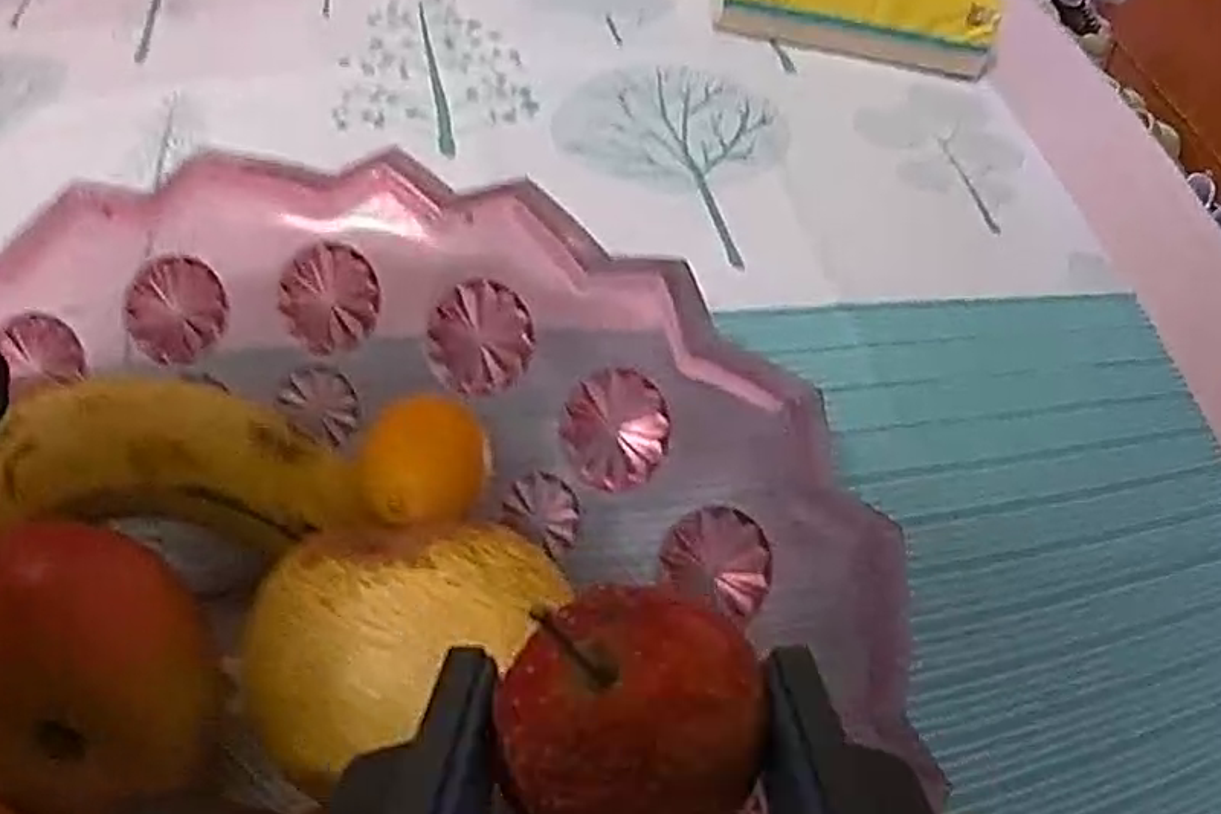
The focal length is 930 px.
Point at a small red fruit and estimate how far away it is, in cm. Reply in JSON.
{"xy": [635, 698], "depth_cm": 10.3}
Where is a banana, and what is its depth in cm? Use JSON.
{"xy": [92, 449], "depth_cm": 19.3}
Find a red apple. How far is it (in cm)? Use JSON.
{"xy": [75, 677], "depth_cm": 15.4}
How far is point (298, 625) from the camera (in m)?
0.162
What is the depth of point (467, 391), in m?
0.237
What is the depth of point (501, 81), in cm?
37.3
